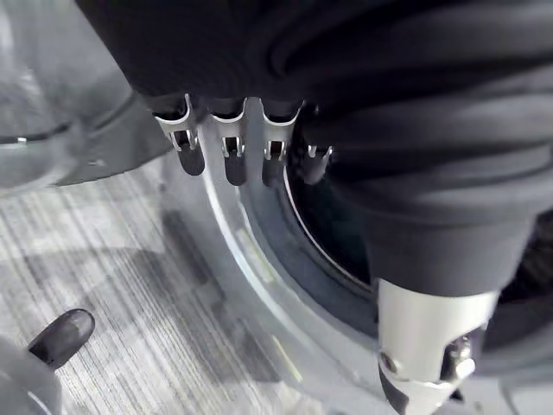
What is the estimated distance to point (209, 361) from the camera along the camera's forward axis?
1.828 ft

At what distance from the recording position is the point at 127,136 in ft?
0.984

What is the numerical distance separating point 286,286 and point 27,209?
1.704 feet

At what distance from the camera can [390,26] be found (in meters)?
0.043

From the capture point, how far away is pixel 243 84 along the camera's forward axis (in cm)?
7.2

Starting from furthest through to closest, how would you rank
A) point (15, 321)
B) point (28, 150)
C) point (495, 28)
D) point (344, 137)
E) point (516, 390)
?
1. point (15, 321)
2. point (28, 150)
3. point (516, 390)
4. point (344, 137)
5. point (495, 28)

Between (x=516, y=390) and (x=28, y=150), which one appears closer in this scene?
(x=516, y=390)

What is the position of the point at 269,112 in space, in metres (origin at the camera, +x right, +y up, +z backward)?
(-0.007, 0.049, -0.124)

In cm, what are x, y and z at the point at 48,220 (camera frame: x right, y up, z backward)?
(-45.1, -1.1, -50.2)

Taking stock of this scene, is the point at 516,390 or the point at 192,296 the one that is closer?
the point at 516,390

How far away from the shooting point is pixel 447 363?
0.089 metres

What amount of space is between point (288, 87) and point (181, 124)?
0.078 meters

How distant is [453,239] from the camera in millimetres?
54

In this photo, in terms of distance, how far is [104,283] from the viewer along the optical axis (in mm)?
513

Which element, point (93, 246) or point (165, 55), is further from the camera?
point (93, 246)

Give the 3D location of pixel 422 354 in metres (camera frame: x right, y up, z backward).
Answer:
(0.047, -0.047, -0.089)

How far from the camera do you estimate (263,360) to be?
0.608 meters

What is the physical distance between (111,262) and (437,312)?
60.0cm

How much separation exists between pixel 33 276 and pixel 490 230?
660 millimetres

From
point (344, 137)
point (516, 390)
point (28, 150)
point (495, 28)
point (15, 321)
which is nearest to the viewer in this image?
point (495, 28)

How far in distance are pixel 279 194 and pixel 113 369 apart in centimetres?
45.8

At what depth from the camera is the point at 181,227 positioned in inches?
23.62
